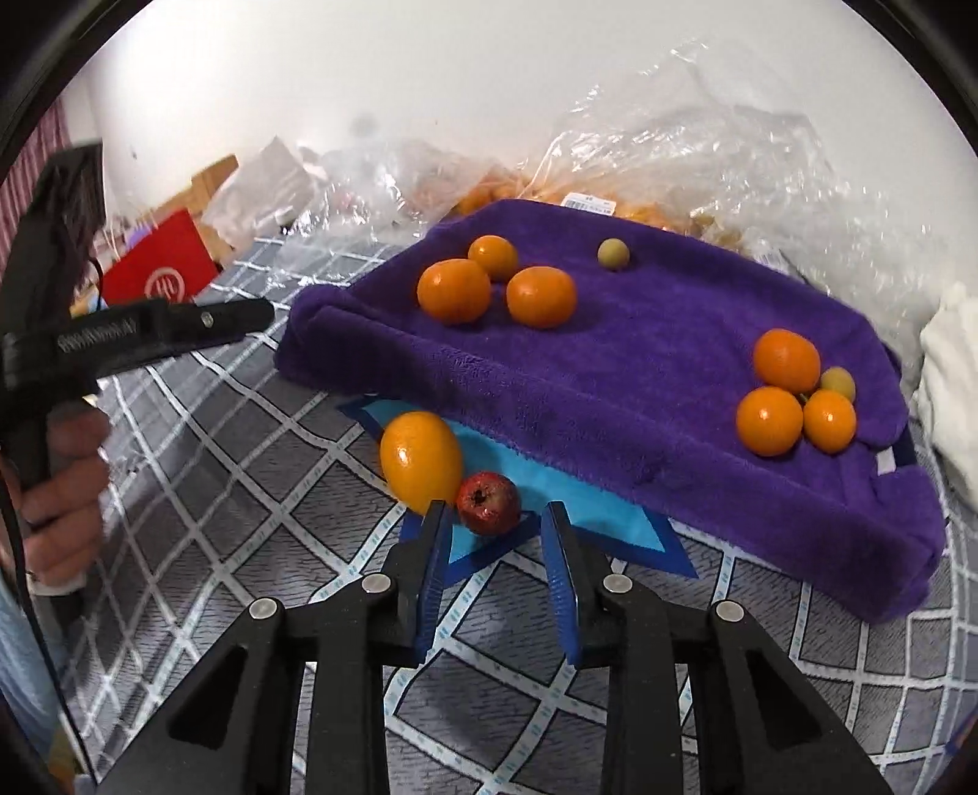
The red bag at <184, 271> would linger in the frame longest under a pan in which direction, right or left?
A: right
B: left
B
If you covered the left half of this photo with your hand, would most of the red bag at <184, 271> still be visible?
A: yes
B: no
B
